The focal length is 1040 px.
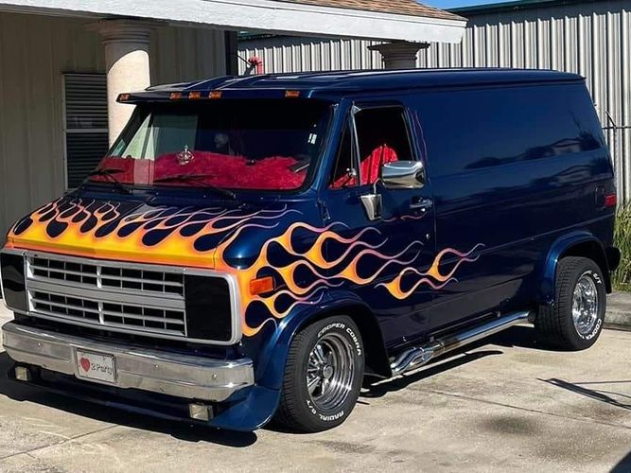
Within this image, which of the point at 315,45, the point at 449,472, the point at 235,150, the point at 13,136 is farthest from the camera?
the point at 315,45

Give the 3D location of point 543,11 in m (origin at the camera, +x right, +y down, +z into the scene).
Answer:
(4.22, -4.16, 19.23)

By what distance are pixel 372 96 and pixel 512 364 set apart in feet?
8.84

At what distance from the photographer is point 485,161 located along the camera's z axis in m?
7.68

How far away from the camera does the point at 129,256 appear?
6.10 metres

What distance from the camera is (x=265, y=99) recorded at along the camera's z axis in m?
6.70

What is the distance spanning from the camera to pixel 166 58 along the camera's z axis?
46.1 ft

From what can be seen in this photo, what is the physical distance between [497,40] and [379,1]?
7.63 m

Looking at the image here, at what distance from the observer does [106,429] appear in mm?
6552

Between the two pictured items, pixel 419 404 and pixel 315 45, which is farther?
pixel 315 45

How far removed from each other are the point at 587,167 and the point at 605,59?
10.5 m

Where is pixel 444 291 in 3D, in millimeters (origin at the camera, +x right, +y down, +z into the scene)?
(898, 386, 7261)

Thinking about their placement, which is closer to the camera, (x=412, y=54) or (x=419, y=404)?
(x=419, y=404)

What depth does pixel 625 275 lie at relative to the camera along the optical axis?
1182 centimetres

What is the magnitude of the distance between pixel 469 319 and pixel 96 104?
7.19 metres

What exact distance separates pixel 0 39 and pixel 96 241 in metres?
6.73

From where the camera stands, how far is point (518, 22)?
19.6m

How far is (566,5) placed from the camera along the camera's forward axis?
18.9 m

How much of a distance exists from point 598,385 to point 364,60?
14929 mm

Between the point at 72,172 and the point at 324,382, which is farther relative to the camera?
the point at 72,172

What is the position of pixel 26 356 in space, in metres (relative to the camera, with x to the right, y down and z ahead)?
(-1.85, 0.77, 6.66)

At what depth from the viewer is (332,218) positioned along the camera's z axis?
6.36m

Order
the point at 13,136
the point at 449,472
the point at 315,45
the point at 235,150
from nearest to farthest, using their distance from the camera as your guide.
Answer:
the point at 449,472 < the point at 235,150 < the point at 13,136 < the point at 315,45
